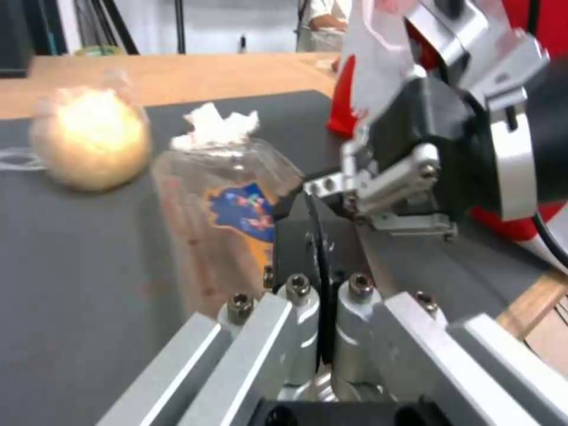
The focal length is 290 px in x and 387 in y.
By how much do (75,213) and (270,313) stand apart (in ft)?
0.71

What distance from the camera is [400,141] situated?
0.382 feet

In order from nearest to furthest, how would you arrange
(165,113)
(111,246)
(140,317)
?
1. (140,317)
2. (111,246)
3. (165,113)

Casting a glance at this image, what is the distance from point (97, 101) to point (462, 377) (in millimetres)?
272

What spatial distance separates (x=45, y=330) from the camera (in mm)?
159

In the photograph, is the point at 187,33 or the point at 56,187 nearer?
the point at 56,187

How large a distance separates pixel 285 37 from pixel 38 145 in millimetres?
3336

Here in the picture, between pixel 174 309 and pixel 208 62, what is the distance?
519mm

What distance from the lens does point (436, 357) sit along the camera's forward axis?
0.212 feet

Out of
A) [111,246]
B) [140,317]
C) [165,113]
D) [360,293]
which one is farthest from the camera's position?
[165,113]

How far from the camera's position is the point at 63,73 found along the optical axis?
1.586ft

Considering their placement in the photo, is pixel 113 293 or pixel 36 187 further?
pixel 36 187

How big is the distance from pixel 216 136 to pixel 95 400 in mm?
200

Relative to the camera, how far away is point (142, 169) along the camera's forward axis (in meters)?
0.27

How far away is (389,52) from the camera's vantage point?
27.2 cm

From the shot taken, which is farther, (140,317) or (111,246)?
(111,246)

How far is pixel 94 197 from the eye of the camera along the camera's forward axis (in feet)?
0.80

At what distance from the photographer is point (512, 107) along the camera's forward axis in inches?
4.24

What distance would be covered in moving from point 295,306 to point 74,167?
8.51 inches

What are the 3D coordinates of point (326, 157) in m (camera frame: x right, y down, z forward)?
(0.051, -0.050, 0.343)

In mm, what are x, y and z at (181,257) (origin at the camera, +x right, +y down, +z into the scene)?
(-72, 23, 207)

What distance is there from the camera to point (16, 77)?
17.55 inches

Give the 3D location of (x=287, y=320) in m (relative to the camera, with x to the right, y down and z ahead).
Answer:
(0.001, 0.023, 0.082)
